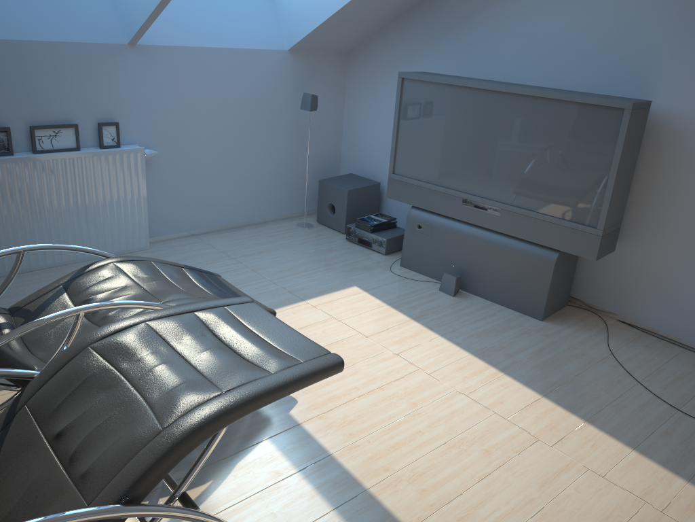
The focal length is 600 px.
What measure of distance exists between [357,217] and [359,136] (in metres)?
0.82

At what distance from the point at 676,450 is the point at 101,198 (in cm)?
387

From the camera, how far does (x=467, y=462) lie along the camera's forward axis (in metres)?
2.62

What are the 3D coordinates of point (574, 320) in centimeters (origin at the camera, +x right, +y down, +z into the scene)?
(153, 40, 404)

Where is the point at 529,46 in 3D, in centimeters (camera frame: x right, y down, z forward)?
(127, -149, 419)

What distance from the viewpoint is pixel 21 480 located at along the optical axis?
5.78 feet

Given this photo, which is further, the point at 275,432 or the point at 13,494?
the point at 275,432

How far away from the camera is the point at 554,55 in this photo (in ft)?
13.4

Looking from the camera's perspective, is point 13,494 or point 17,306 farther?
point 17,306

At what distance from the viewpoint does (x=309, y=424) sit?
279 centimetres

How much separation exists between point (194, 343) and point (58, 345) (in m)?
0.83

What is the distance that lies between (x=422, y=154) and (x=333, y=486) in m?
2.69

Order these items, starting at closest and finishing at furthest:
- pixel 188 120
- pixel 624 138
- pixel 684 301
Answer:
pixel 624 138, pixel 684 301, pixel 188 120

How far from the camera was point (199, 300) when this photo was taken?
272cm

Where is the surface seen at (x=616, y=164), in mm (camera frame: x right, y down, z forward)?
(1558, -560, 3486)

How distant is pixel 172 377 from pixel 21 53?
299cm

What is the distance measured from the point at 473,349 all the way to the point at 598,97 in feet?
5.39

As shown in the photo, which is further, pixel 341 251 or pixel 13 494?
pixel 341 251

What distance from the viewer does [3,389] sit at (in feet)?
7.36

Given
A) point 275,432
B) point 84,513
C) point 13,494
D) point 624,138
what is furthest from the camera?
point 624,138

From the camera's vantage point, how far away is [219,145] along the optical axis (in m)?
4.96

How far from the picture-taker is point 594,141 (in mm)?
3557

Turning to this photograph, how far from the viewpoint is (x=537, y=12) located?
13.5 ft
